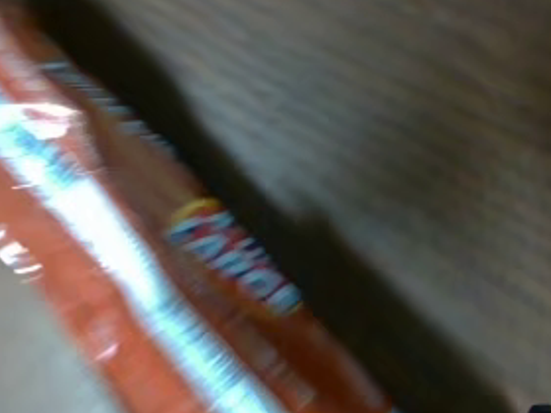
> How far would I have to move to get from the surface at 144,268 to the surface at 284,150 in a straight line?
40 millimetres.
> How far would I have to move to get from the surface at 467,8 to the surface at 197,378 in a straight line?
87 millimetres.
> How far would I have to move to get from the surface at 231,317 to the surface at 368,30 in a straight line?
64 millimetres.
